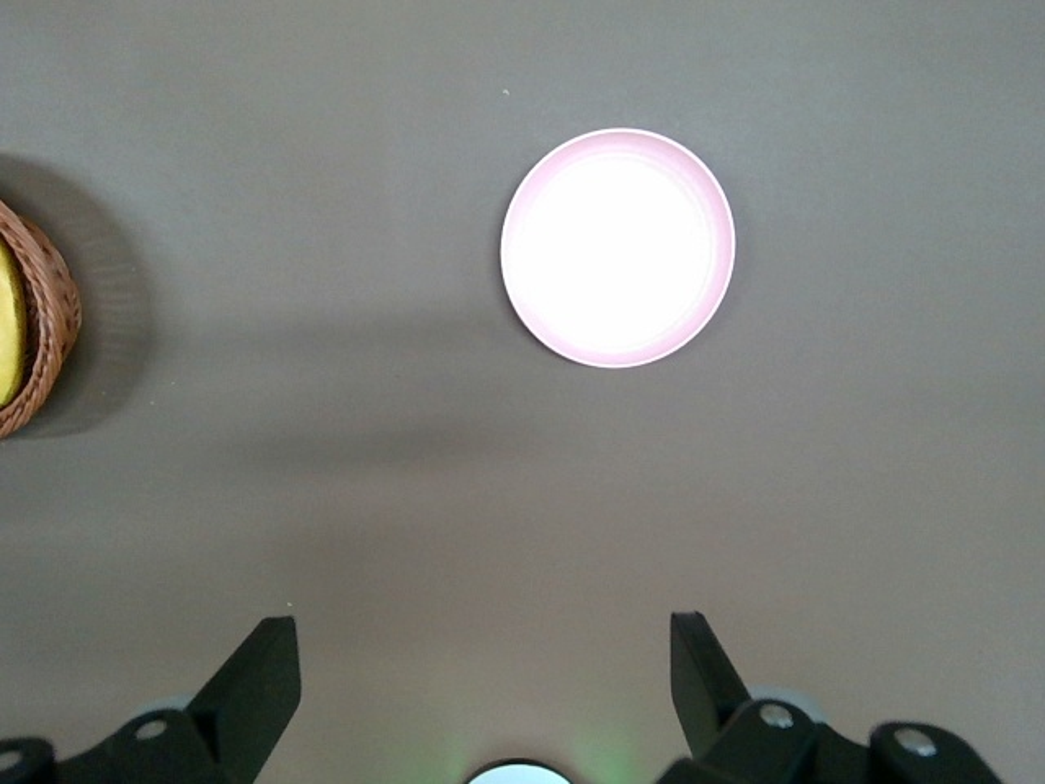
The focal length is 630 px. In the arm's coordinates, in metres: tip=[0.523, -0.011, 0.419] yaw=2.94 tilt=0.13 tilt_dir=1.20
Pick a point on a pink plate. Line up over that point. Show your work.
Pink plate: pixel (618, 240)
Spot straight below the gripper: (519, 349)
Gap right in the picture ≈ 0.086 m
Gap up in the picture ≈ 0.095 m
Picture right, in the arm's axes = (cos(yaw), sin(yaw)) = (cos(2.94), sin(2.94)) = (-0.980, 0.200)
Picture up, in the arm's axes = (-sin(yaw), cos(yaw)) = (-0.200, -0.980)
Move = gap right × picture right + gap up × picture up = 0.086 × (-0.980, 0.200) + 0.095 × (-0.200, -0.980) = (-0.103, -0.076) m
Goal = tip + move = (0.523, -0.011) + (-0.103, -0.076) = (0.420, -0.087) m
Length of the move = √((-0.103)² + (-0.076)²) = 0.128 m
Lined up before moving (within 0.02 m)? 0.128 ≥ 0.02, so no
